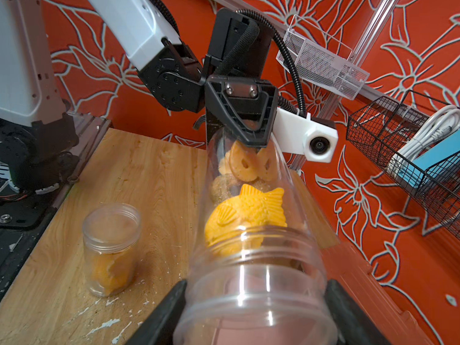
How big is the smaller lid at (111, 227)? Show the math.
Actual span: about 6.0 cm
Edge pixels: (111, 204), (111, 252)
Span in the image = 252 - 204 = 48 px
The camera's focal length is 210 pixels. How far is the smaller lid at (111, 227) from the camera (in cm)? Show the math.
Depth = focal length * actual span / span in the image = 210 * 6.0 / 48 = 26.2 cm
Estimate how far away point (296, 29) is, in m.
0.641
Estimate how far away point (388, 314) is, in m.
0.430
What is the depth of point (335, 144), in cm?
21.8
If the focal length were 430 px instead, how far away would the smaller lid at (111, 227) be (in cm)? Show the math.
Depth = focal length * actual span / span in the image = 430 * 6.0 / 48 = 53.8 cm
